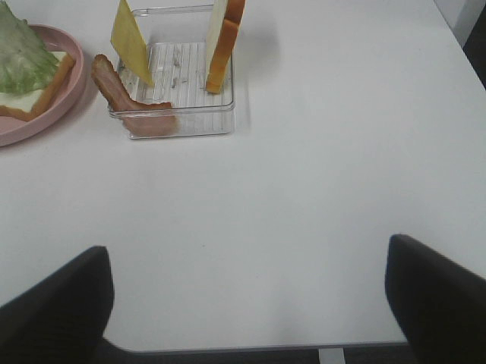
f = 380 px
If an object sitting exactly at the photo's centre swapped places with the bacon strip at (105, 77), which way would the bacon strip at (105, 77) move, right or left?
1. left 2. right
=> 2
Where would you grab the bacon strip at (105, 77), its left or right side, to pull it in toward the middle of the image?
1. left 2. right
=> 2
